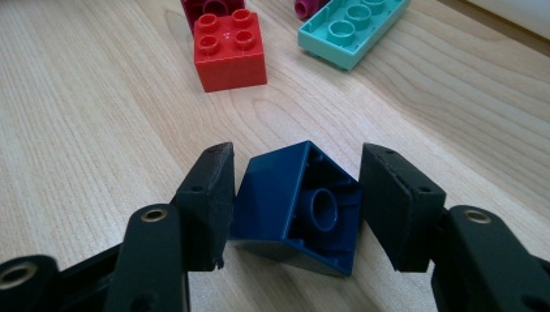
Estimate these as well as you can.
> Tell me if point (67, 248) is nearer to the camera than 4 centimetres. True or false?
False
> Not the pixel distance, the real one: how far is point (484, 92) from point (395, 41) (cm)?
Around 5.0 centimetres, point to point.
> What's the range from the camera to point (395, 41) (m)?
Roughly 0.151 metres from the viewpoint.
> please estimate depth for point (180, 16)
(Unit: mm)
174 millimetres, roughly.
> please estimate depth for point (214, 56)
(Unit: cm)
About 12.5 centimetres.
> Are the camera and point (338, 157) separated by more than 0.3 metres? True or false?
False
